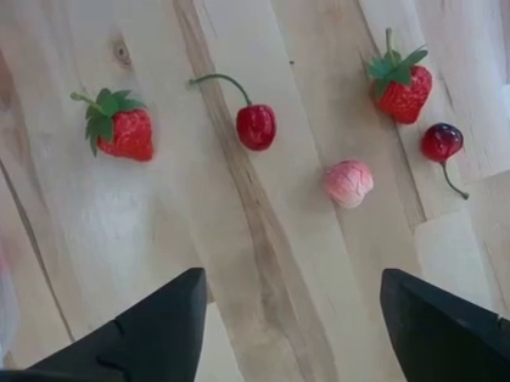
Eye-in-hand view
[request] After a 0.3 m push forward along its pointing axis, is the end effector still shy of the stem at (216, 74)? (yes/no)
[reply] No.
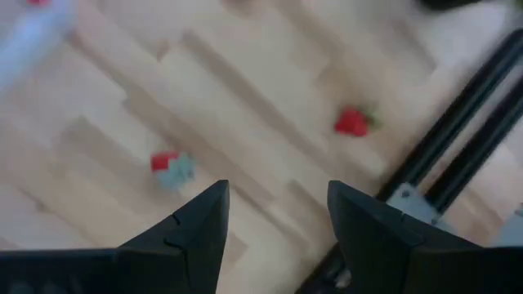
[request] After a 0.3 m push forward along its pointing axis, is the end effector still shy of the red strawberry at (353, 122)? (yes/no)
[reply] No.
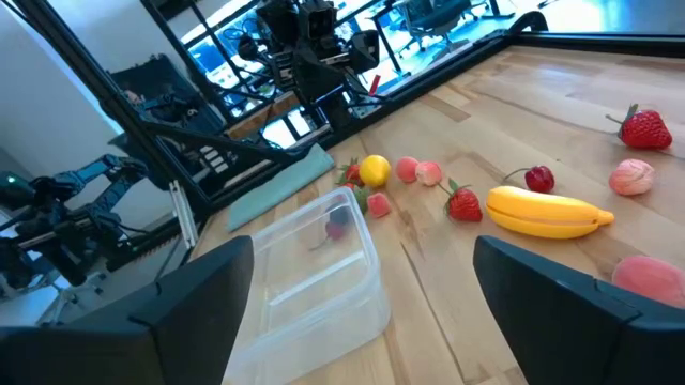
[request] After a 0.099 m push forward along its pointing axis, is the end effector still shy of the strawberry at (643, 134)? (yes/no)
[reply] Yes.
